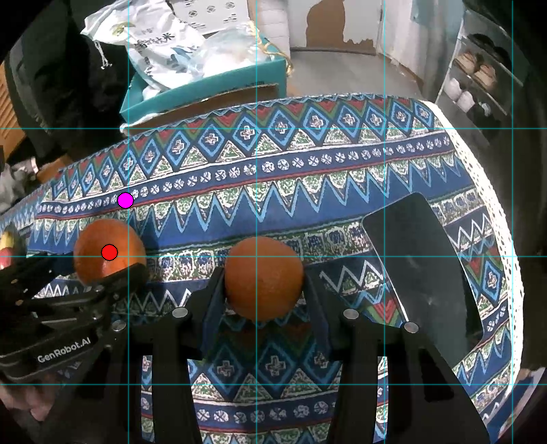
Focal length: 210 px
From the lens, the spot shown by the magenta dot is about 18.9 cm away.
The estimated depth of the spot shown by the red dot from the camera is 11.8 cm.
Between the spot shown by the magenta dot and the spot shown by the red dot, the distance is 9.3 cm.
